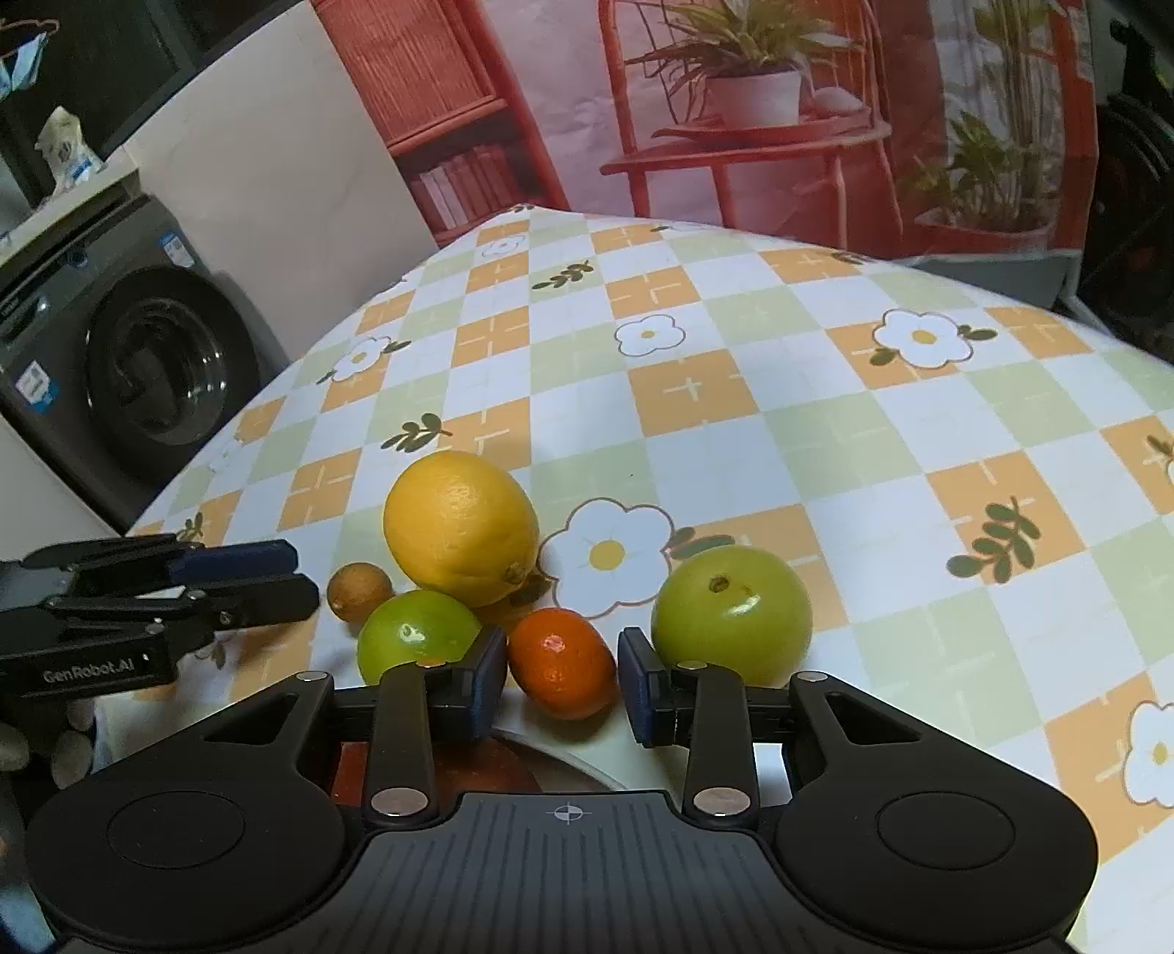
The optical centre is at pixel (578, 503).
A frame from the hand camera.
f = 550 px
Give me the signed offset of the lemon from the camera along each of the axes x right, y down, z forward, in cm.
(-3.4, 0.5, 18.6)
Using the camera axes x right, y down, z forward, what are the x, y, z coordinates of the small orange tangerine in cm?
(0.0, 3.9, 14.0)
